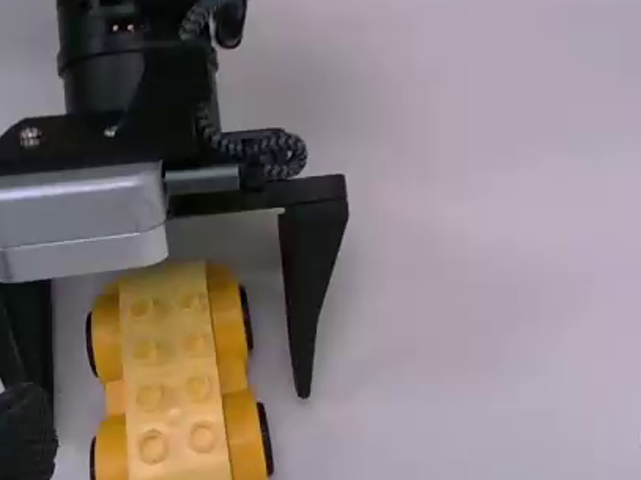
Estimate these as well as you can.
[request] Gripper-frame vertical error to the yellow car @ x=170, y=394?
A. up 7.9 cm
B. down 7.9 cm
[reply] B. down 7.9 cm
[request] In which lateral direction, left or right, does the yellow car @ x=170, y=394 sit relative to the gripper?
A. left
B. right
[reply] A. left
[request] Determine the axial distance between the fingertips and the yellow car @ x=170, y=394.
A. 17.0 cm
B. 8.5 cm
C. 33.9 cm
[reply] B. 8.5 cm
